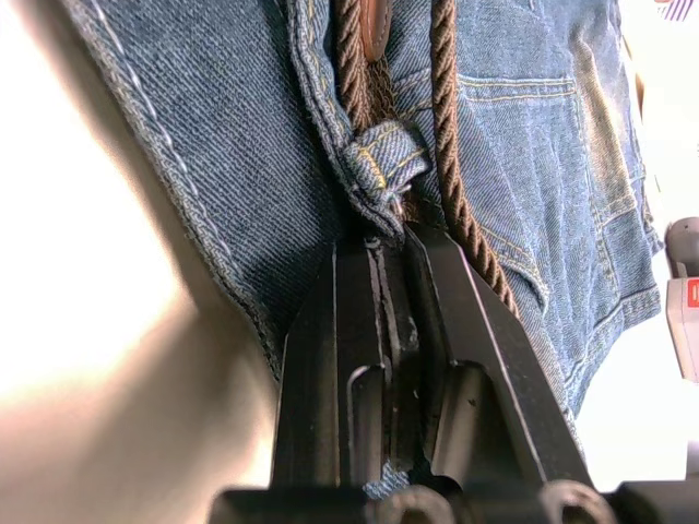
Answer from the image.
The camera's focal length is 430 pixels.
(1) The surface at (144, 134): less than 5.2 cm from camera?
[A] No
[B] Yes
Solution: A
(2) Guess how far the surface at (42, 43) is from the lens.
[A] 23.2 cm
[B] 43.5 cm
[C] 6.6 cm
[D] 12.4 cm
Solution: C
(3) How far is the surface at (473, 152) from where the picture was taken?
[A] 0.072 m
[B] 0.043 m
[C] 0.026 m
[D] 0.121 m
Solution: D
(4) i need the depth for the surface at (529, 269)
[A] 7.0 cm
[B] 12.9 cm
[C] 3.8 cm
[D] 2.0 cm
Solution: B
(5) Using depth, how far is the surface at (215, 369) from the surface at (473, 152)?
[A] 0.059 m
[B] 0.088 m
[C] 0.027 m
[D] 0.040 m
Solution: B
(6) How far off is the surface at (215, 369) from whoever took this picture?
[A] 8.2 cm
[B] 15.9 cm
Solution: A
